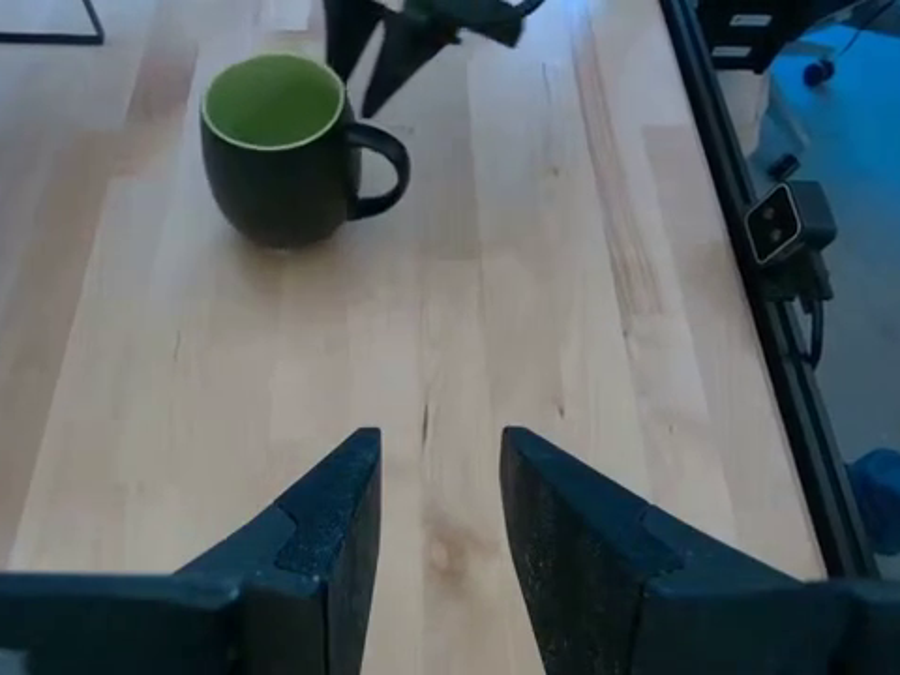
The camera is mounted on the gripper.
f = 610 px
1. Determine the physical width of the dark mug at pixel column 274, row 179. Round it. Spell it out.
nine centimetres
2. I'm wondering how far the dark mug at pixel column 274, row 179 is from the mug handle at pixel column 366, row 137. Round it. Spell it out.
six centimetres
